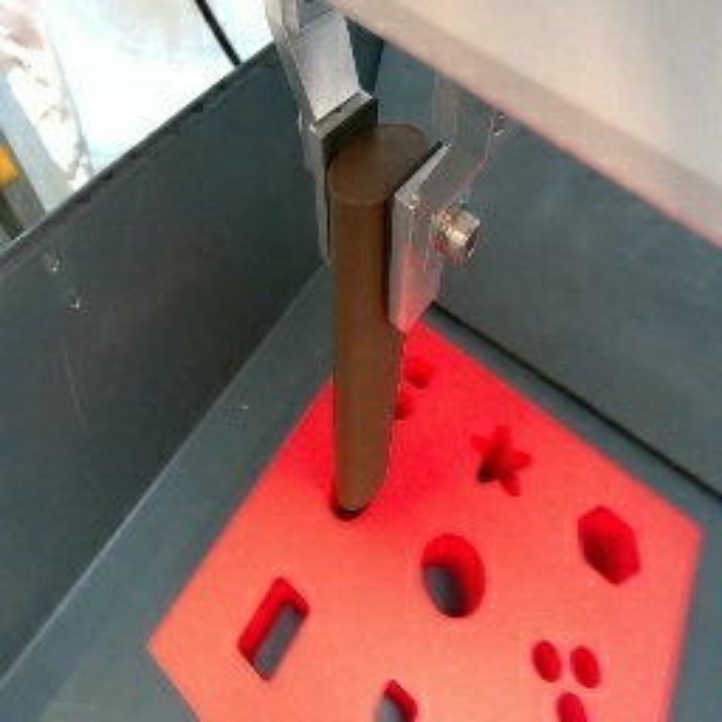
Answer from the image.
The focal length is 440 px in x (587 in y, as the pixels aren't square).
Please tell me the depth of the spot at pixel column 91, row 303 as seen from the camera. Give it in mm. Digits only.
256

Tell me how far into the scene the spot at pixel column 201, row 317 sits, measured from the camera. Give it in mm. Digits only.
323

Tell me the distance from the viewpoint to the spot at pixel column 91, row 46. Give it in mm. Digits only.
322

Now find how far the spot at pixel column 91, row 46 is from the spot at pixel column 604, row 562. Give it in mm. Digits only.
450

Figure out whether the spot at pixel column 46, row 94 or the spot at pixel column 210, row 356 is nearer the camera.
spot at pixel column 46, row 94

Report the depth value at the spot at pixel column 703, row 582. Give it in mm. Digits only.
300

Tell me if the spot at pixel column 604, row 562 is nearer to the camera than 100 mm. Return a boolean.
False

